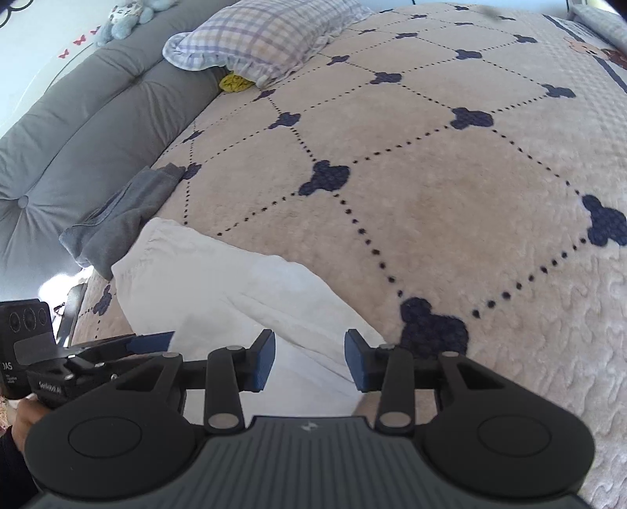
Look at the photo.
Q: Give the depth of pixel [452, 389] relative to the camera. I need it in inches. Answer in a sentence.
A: The depth is 2.5 inches.
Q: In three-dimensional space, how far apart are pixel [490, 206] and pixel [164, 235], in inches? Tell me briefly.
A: About 15.6 inches.
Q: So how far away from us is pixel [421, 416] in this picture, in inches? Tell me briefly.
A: 6.2 inches.
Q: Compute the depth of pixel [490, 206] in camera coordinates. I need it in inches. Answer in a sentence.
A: Its depth is about 8.9 inches.
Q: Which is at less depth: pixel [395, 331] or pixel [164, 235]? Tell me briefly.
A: Pixel [395, 331], by the look of it.
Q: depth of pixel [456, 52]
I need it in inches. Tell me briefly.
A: Around 17.0 inches.
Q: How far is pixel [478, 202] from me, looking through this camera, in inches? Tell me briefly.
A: Depth: 9.3 inches.
